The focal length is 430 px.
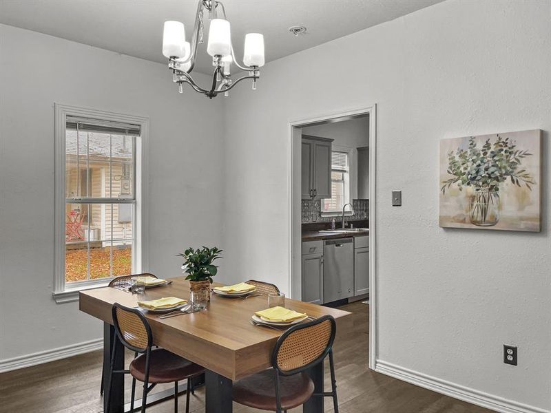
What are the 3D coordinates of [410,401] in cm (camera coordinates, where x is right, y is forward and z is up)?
(94, 302, -136)

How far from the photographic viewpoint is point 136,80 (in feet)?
14.3

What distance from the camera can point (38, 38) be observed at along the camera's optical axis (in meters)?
3.71

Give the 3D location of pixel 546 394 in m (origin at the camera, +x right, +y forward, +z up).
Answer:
(1.69, 2.69, -1.17)

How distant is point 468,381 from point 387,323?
715 millimetres

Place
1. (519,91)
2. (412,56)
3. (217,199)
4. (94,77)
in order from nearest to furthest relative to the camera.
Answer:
1. (519,91)
2. (412,56)
3. (94,77)
4. (217,199)

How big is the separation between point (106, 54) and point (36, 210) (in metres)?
1.60

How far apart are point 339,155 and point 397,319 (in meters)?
3.58

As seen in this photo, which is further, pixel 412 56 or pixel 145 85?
pixel 145 85

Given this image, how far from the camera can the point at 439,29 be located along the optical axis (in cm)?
316

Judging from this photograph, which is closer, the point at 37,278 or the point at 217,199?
the point at 37,278

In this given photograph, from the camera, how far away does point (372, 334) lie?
3.58m

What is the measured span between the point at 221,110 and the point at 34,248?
2.48m

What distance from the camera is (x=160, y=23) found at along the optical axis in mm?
3531

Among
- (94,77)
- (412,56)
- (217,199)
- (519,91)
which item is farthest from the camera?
(217,199)

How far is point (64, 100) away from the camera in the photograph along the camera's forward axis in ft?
12.7

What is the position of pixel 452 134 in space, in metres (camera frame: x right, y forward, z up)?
(1.27, 3.11, 0.52)

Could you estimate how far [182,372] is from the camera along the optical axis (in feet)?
8.04

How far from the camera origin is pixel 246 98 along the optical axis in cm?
481

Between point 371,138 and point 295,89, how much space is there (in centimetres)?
106

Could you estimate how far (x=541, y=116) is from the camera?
2701mm

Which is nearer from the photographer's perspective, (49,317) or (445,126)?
(445,126)

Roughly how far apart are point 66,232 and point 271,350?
2795 mm
